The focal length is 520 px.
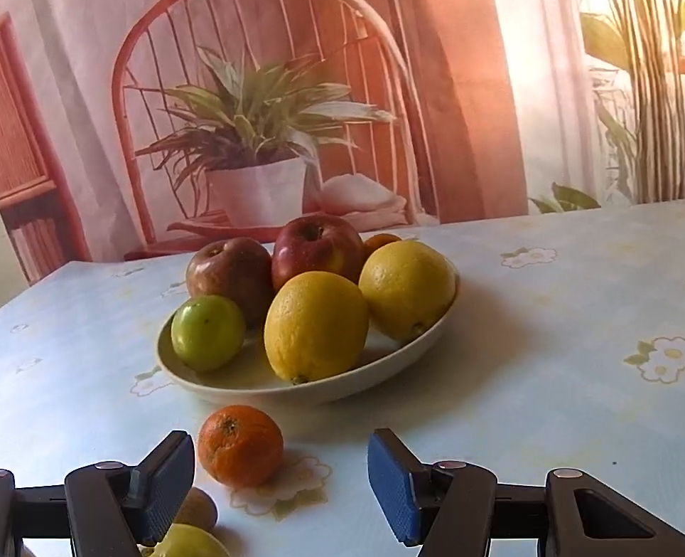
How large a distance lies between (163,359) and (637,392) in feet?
0.853

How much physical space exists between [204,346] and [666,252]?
1.101 feet

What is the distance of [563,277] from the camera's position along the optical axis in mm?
348

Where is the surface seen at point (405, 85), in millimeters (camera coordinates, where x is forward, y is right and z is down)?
(567, 74, -216)

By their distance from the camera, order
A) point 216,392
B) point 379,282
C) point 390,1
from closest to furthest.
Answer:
point 216,392 < point 379,282 < point 390,1

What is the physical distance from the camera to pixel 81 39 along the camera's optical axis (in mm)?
622

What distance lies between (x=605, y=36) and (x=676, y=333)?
390 millimetres

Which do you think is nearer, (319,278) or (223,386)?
(319,278)

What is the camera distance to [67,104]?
0.673 metres

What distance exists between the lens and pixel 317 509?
0.204m

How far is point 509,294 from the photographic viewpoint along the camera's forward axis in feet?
1.123

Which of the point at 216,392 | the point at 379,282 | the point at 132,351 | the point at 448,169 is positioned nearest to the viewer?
the point at 216,392

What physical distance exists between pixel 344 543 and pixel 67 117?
0.725 m

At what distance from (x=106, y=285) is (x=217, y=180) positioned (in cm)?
21.0

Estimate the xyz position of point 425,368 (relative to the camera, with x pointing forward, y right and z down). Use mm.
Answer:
(285, 46, 49)

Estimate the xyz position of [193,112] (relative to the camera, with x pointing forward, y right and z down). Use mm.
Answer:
(641, -186, -215)

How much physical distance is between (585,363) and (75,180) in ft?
2.412

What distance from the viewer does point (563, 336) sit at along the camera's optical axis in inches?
11.12

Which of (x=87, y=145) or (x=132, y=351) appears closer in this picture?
(x=132, y=351)

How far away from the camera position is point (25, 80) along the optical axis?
0.663 metres

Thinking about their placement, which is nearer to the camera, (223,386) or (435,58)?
(223,386)

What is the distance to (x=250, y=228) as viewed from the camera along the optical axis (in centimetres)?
69.5

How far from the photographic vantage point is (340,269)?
1.080 ft
